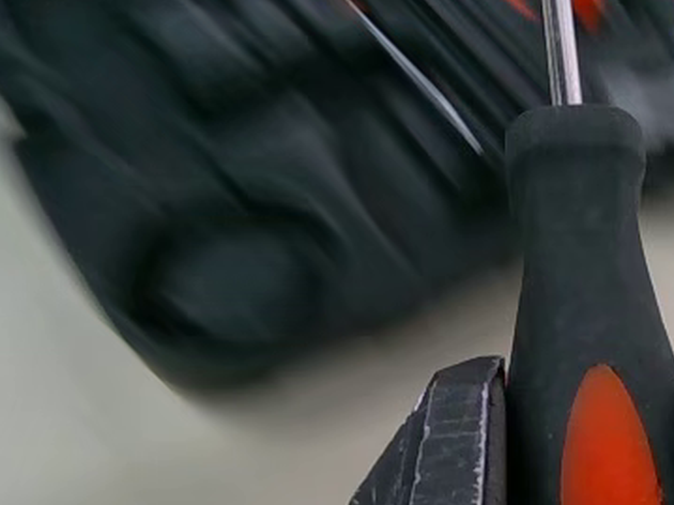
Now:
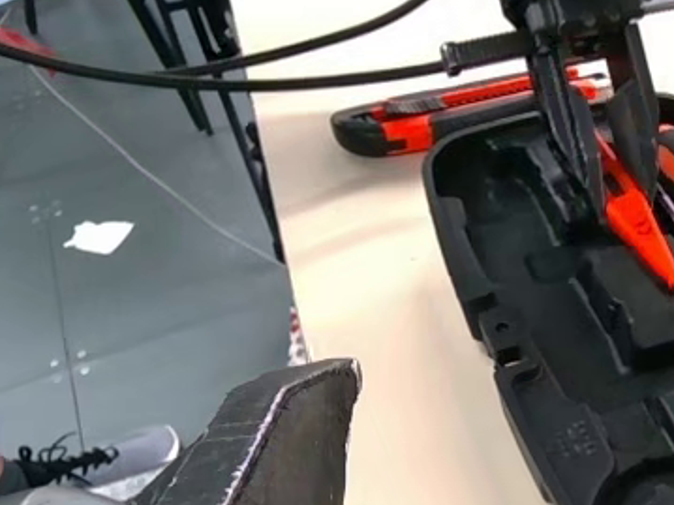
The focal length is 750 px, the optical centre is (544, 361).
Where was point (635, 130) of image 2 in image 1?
out of view
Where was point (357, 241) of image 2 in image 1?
out of view
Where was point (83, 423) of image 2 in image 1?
out of view
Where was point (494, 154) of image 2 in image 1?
out of view
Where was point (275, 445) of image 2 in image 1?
on the gripper
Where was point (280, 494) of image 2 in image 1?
on the gripper
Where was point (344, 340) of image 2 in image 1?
out of view
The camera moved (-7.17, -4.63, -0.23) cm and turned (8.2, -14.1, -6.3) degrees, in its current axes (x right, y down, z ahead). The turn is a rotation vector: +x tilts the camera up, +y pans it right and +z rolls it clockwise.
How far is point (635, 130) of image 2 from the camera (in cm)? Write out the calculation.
Same point in image 1: out of view, so can't triangulate
Depth ≈ 30.0 cm
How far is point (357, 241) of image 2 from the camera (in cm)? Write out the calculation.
Same point in image 1: out of view, so can't triangulate
Depth ≈ 33.1 cm
